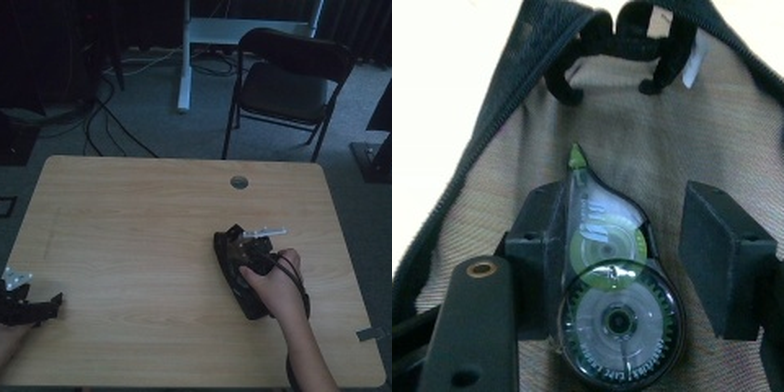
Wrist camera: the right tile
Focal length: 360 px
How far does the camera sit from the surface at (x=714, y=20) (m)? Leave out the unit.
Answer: 0.111
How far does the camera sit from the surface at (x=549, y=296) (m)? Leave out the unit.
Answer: 0.081
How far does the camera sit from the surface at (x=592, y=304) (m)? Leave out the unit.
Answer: 0.099
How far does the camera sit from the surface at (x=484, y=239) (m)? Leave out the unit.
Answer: 0.160
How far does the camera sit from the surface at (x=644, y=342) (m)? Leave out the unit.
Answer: 0.098
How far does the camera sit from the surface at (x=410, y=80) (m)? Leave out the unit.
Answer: 0.190
